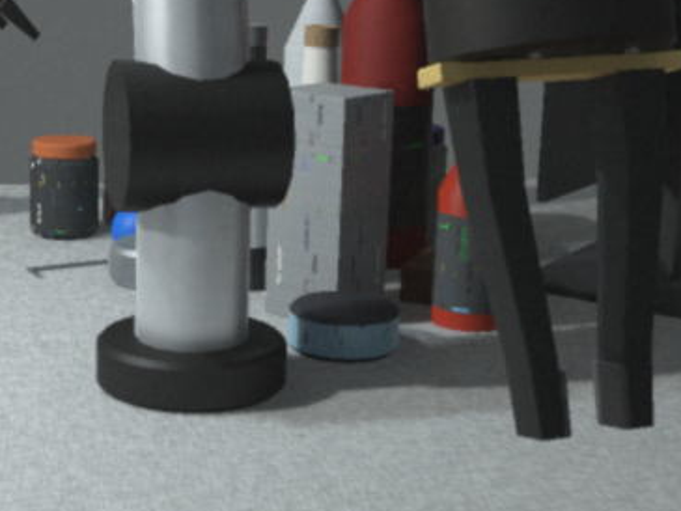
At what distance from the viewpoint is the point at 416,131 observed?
1333 mm

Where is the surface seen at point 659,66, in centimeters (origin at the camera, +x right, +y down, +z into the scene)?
(10.6, -6.3, 48.3)

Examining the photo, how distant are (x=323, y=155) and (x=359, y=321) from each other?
0.480 feet

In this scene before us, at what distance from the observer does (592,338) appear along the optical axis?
117.0 cm

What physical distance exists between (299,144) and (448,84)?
68.2 cm

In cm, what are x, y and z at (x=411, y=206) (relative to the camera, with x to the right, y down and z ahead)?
(6.6, -4.6, 134.9)

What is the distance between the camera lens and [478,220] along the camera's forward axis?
18.64 inches

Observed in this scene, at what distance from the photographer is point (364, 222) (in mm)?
1169

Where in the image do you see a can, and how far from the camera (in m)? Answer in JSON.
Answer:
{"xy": [344, 327], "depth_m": 1.069}

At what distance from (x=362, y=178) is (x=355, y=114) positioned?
0.055 metres

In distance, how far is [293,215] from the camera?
1.165 metres

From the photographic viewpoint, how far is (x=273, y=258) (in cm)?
118.5

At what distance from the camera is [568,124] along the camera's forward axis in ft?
3.692

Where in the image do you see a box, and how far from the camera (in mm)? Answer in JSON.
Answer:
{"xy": [333, 196], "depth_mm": 1138}

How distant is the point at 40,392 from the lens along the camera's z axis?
0.987 metres

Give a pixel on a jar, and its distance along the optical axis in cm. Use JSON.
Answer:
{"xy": [64, 187], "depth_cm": 139.5}
